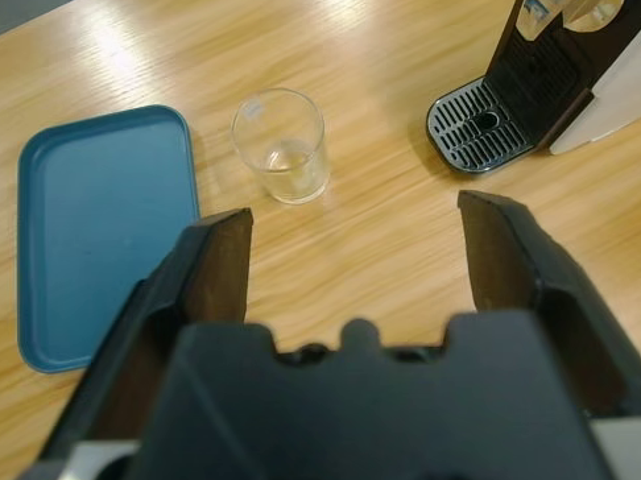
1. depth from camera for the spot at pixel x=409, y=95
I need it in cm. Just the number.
38.9
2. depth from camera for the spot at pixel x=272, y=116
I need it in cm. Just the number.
35.8
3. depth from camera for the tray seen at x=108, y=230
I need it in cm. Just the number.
39.4
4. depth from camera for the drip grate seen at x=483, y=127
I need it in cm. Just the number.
34.7
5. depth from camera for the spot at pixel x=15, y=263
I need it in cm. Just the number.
39.8
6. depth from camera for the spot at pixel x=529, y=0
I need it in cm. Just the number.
22.0
